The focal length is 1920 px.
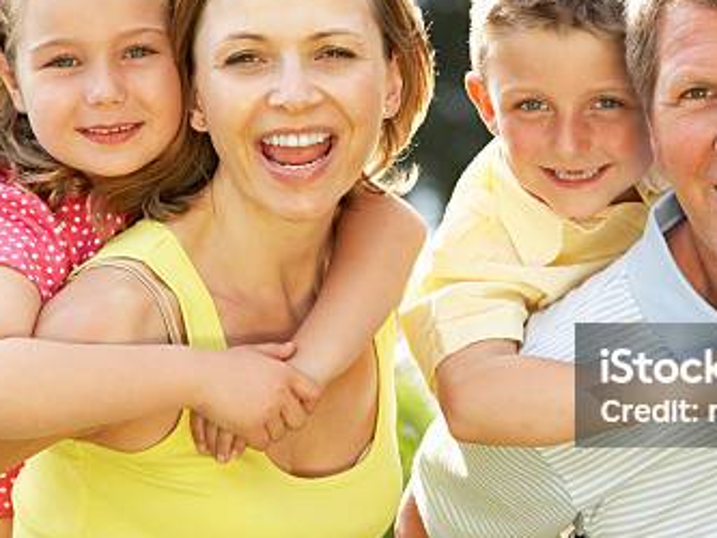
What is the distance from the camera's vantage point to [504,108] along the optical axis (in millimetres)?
3547

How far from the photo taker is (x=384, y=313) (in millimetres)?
3435

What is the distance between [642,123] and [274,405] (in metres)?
0.90

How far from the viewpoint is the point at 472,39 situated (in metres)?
3.67

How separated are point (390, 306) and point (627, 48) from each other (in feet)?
2.09

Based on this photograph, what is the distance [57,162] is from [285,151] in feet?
1.75

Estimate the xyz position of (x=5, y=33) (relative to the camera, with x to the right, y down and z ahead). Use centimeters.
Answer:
(-66, -44, 361)

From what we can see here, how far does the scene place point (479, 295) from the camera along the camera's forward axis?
10.9 ft

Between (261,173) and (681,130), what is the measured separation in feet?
2.30

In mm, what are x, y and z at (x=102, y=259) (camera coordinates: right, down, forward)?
(-425, -16, 3223)

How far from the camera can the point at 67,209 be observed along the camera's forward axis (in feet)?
11.4

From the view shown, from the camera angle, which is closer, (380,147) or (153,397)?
(153,397)

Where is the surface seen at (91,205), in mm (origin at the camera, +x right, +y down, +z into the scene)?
(-480, -115, 3489)

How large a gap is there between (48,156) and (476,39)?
0.83 m

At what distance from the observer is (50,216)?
11.2 ft

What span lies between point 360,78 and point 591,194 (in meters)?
0.51

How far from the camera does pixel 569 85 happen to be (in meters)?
3.43

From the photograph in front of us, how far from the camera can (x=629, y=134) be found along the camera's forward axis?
136 inches

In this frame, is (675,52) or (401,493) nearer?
(675,52)

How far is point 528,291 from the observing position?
335cm
